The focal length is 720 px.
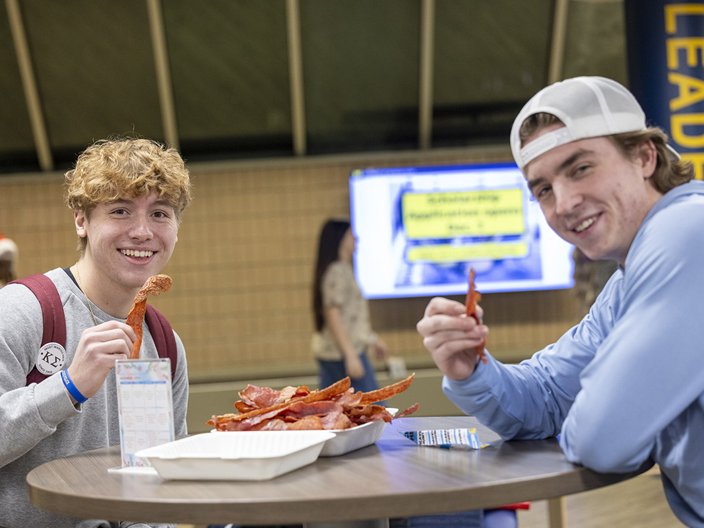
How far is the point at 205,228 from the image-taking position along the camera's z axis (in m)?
6.01

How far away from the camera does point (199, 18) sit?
559 cm

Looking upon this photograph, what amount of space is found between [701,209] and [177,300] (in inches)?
207

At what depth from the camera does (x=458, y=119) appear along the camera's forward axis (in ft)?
20.0

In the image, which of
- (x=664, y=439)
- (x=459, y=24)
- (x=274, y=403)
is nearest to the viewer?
(x=664, y=439)

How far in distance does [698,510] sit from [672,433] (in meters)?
0.13

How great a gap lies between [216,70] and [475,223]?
243 centimetres

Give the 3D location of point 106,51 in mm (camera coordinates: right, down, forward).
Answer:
(-1929, -1673, 5668)

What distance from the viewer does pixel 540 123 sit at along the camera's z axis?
1.33 metres

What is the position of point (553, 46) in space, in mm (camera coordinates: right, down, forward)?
(1632, -1757, 5747)

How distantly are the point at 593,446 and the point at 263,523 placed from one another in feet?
1.64

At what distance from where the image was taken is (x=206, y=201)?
603cm

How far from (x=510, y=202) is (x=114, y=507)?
5.09 metres

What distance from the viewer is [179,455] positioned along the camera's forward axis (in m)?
1.12

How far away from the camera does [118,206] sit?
169cm

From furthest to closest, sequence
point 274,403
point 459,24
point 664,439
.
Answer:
1. point 459,24
2. point 274,403
3. point 664,439

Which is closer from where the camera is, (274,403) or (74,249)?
(274,403)

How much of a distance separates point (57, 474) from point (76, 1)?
5.16 m

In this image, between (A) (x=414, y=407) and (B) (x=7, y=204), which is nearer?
(A) (x=414, y=407)

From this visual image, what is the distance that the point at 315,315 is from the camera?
439 cm

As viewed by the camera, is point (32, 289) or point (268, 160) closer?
point (32, 289)

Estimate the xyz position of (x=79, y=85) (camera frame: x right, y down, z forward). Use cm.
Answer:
(-218, -143, 578)

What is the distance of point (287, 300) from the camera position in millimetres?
6029
